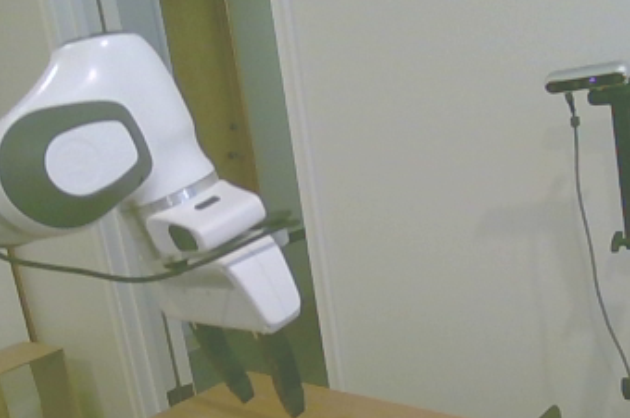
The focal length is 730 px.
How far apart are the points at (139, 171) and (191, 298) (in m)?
0.151
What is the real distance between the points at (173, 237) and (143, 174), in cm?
5.7
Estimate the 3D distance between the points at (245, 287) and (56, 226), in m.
0.142
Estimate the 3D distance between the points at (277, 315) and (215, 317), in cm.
8.8
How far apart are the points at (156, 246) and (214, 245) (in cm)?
6.9
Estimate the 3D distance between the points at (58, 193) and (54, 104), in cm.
6.7
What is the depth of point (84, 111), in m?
0.516
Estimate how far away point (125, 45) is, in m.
0.559
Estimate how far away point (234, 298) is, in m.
0.598
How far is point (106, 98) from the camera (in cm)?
54.0
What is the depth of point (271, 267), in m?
0.576
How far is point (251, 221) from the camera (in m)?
0.575
